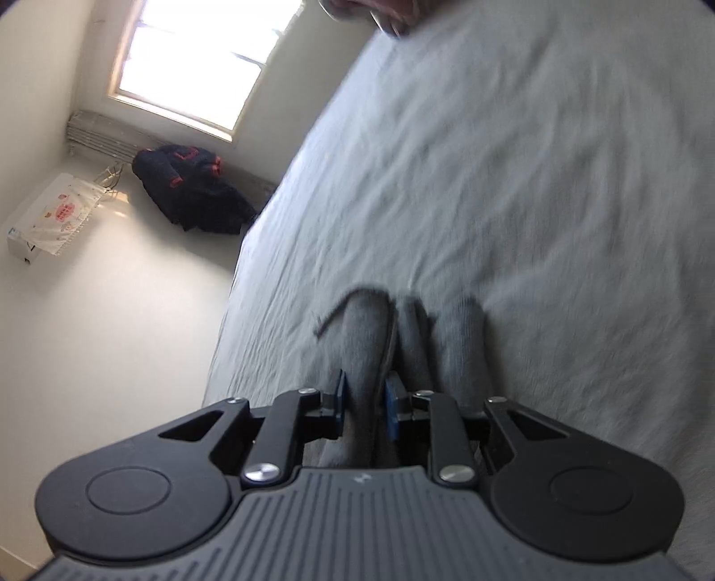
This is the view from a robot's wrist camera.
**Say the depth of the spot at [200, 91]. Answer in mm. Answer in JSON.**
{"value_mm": 2010}

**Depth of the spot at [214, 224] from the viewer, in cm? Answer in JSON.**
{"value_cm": 229.8}

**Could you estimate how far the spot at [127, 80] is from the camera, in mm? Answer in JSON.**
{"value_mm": 1813}

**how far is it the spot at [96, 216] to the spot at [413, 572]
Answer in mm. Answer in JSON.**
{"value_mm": 2743}

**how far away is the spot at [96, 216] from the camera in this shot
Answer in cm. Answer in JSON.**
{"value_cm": 182.6}

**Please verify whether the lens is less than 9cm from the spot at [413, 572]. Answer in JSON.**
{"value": true}

